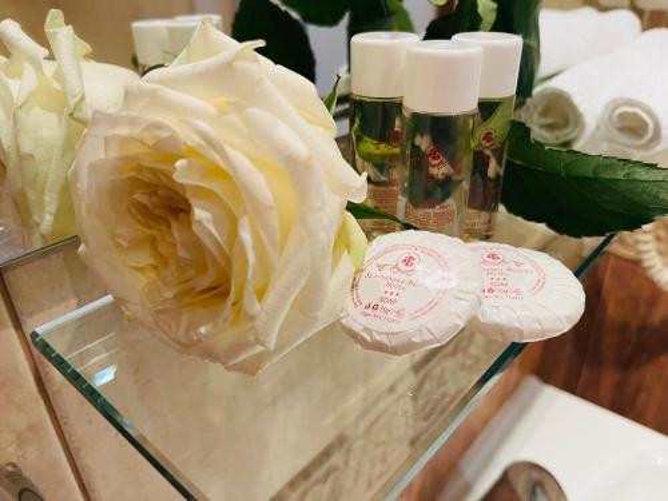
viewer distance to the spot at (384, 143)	37.8 cm
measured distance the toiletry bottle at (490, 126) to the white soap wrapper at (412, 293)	9.1 cm
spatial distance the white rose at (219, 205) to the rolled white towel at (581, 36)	29.0 cm
